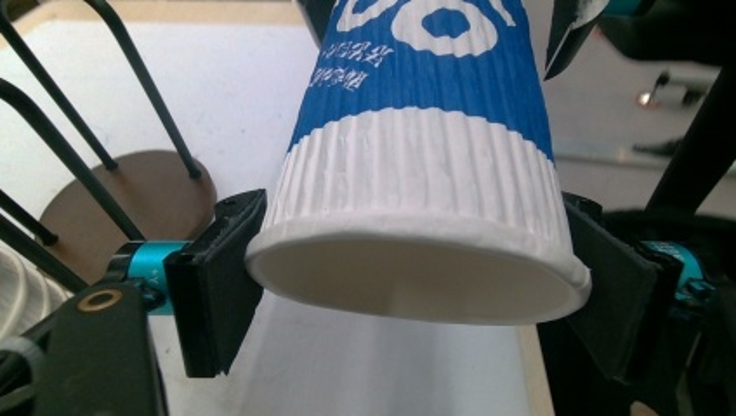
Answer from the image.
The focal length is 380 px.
| the point at column 351, row 382 depth (from camera) | 183 millimeters |
| the point at column 162, row 227 or the point at column 278, row 167 in front | the point at column 162, row 227 |
| camera proximity the point at column 637, row 153 vs the point at column 214, row 30 | the point at column 214, row 30 |
| the point at column 56, row 238 observed depth | 227 millimeters |
| sensor-to-point at column 341, row 337 distance | 198 millimeters |
